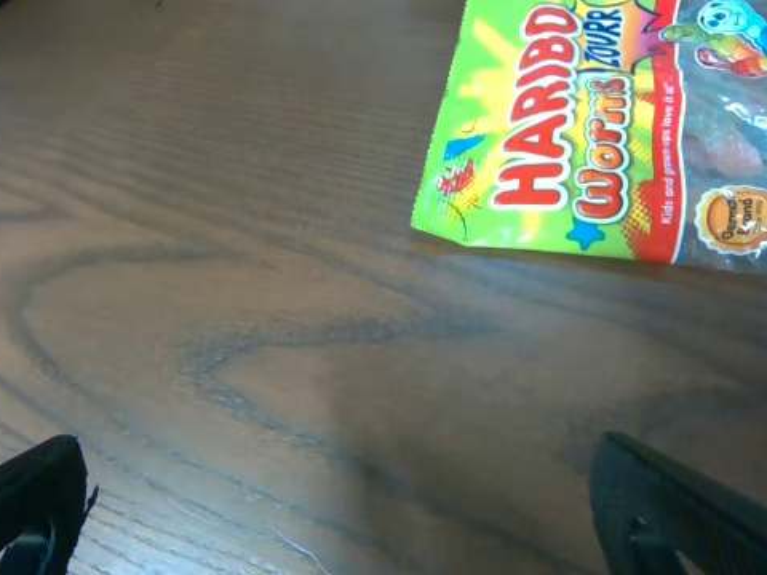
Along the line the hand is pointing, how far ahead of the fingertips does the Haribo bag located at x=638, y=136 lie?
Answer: 120 mm
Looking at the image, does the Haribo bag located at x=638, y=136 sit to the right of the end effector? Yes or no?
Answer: yes
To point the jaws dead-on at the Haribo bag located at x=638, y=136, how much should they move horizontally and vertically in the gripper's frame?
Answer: 111 mm to the right, 43 mm up
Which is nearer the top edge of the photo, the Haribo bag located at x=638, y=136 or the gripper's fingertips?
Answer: the Haribo bag located at x=638, y=136
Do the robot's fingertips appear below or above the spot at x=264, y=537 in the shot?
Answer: above
